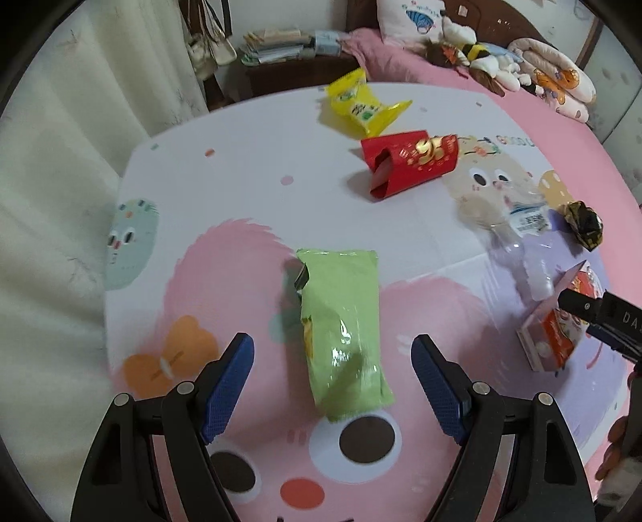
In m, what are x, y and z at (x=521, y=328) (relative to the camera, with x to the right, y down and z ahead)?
(0.164, 0.048, 0.163)

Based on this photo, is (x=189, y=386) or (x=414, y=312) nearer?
(x=189, y=386)

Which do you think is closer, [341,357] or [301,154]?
[341,357]

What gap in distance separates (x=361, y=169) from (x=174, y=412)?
9.59 inches

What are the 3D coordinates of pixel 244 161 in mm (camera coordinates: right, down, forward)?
(-95, -124, 243)

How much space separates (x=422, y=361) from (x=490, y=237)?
0.17 meters

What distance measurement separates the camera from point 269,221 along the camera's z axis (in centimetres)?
21.1

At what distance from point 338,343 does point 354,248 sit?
0.08 metres

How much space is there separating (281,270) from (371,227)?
0.08 m

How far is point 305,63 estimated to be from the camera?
75.2cm

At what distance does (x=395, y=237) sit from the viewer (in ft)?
0.66

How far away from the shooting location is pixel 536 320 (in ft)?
0.50

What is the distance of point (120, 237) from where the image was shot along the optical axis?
0.21 metres

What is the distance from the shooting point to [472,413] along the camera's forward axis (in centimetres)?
6.2

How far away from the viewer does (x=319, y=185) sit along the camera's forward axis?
225 mm

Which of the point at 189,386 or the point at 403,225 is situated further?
the point at 403,225

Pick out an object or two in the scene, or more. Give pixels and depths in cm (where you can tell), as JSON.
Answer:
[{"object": "desk", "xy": [249, 169], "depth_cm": 23.8}, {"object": "green wrapper", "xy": [341, 329]}]

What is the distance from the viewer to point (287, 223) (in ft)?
0.69
